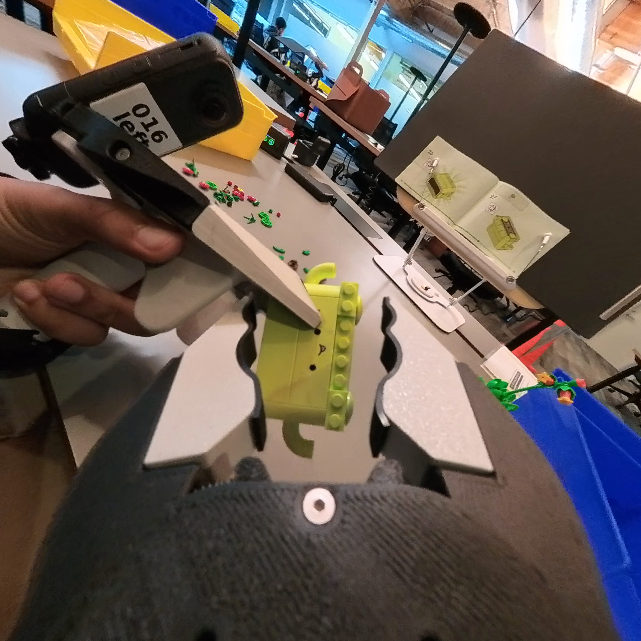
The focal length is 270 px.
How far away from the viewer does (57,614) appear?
0.135ft

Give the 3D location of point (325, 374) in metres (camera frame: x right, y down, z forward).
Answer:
(0.002, 0.023, 0.114)

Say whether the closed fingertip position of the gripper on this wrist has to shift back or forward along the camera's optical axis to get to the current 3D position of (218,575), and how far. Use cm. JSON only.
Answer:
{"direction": "back", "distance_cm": 11.1}

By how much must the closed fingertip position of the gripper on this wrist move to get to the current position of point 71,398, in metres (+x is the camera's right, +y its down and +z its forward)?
(-0.146, 0.060, 0.005)

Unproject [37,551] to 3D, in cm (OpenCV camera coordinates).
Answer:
(-12.9, 10.5, 12.3)

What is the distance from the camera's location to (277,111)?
0.863 metres

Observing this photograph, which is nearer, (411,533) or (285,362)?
(411,533)

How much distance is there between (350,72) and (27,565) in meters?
2.738

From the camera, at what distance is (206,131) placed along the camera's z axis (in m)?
0.176

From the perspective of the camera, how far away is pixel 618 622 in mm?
159

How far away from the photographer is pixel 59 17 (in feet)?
1.379

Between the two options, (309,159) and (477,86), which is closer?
(477,86)

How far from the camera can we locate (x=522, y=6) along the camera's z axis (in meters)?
3.184

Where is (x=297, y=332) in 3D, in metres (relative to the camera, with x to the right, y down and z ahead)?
(-0.010, 0.005, 0.119)

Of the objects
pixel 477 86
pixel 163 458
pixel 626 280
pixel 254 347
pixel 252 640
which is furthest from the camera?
pixel 477 86

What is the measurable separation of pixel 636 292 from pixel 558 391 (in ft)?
0.969

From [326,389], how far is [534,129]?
1.897 feet

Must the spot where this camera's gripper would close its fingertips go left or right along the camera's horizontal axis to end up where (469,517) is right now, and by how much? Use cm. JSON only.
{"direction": "right", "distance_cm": 2.7}

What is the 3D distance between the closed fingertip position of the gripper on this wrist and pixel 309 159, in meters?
0.818

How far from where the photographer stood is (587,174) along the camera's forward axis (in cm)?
40.7

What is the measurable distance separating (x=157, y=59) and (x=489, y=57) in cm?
58.0

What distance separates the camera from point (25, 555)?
0.396ft

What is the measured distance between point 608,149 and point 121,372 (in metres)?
0.668

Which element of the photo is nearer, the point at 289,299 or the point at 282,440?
the point at 289,299

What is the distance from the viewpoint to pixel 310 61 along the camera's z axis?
267.1 cm

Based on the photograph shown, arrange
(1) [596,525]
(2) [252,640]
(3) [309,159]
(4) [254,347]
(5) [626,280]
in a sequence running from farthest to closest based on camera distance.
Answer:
1. (3) [309,159]
2. (5) [626,280]
3. (1) [596,525]
4. (4) [254,347]
5. (2) [252,640]

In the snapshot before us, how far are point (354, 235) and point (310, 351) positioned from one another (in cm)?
55.7
